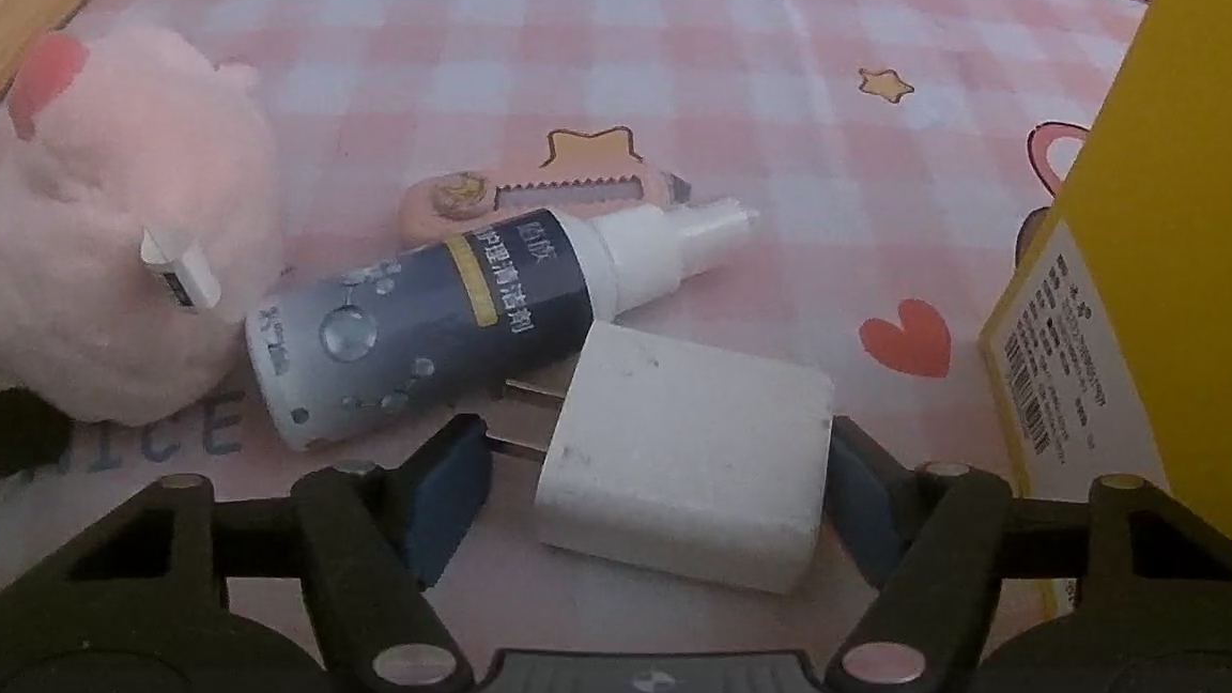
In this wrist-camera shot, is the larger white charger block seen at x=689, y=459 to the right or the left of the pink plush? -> right
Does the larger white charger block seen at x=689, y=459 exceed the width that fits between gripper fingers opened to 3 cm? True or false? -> true
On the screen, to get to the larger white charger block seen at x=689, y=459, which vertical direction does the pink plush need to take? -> down
